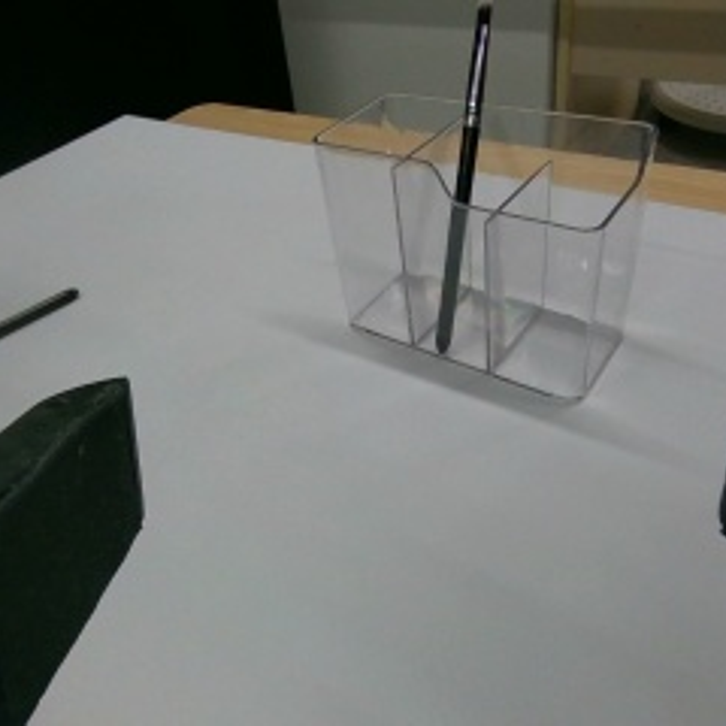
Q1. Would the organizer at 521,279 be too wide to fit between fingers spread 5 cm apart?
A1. Yes.

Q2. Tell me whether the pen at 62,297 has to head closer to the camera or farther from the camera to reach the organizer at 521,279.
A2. closer

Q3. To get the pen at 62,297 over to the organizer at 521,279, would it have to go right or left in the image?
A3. right

